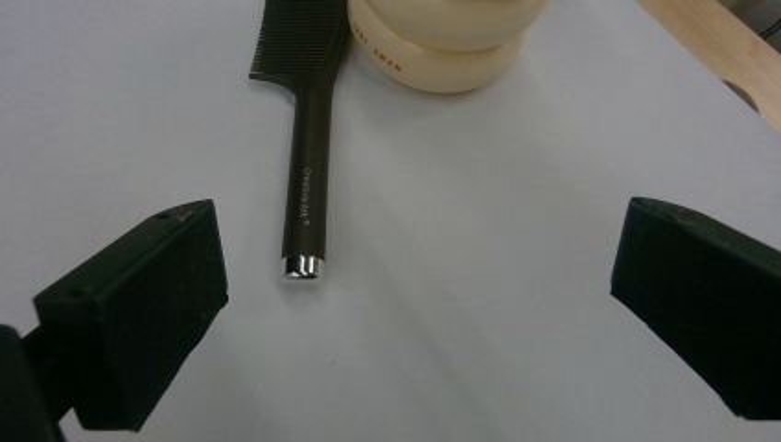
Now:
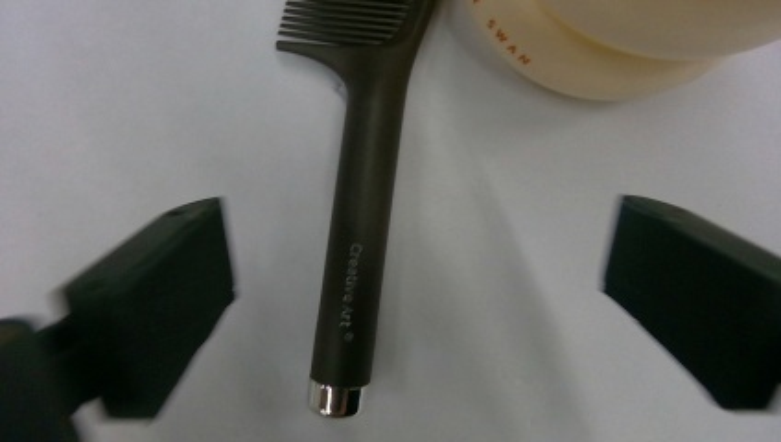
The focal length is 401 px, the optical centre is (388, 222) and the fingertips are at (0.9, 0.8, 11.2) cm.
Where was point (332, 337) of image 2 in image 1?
[295, 225]
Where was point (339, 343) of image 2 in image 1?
[301, 227]
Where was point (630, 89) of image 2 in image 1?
[465, 78]
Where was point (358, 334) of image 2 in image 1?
[313, 221]
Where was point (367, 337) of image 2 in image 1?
[319, 224]
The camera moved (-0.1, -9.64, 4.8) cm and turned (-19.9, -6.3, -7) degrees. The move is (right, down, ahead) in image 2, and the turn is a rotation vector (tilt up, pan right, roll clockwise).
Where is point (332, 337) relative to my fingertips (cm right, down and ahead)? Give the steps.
Same point in image 1: (295, 225)
Lens distortion: small
Corrected for the turn = (295, 225) rotated by (19.9, 6.3, 7) degrees = (346, 72)
Shift in y = 72 − 337 = -265 px
Pixels from centre = 72 − 222 = -150 px
Depth = (focal length × move down − pixels from centre × move ahead) ÷ shift = (401 × (-9.64) − (-150) × 4.8) ÷ (-265) = (-3865.64 − (-720)) ÷ (-265) = -3145.64 ÷ (-265) = 11.9 cm
Right of the camera = (x − centre x) × depth ÷ focal length = (332 − 388) × 11.9 ÷ 401 = -1.7 cm
Down from the camera = (y − centre y) × depth ÷ focal length = (337 − 222) × 11.9 ÷ 401 = 3.4 cm
Offset = (right, down, depth) − fingertips = (-1.7, 3.4, 11.9) − (0.9, 0.8, 11.2) = (-2.6, 2.6, 0.7) cm
Between the fingers? no
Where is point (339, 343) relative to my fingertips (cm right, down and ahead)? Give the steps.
Same point in image 1: (301, 227)
Lens distortion: small
Corrected for the turn = (301, 227) rotated by (19.9, 6.3, 7) degrees = (352, 75)
Shift in y = 75 − 343 = -268 px
Pixels from centre = 75 − 222 = -147 px
Depth = (focal length × move down − pixels from centre × move ahead) ÷ shift = (401 × (-9.64) − (-147) × 4.8) ÷ (-268) = (-3865.64 − (-705.6)) ÷ (-268) = -3160.04 ÷ (-268) = 11.8 cm
Right of the camera = (x − centre x) × depth ÷ focal length = (339 − 388) × 11.8 ÷ 401 = -1.4 cm
Down from the camera = (y − centre y) × depth ÷ focal length = (343 − 222) × 11.8 ÷ 401 = 3.6 cm
Offset = (right, down, depth) − fingertips = (-1.4, 3.6, 11.8) − (0.9, 0.8, 11.2) = (-2.3, 2.8, 0.6) cm
Between the fingers? no
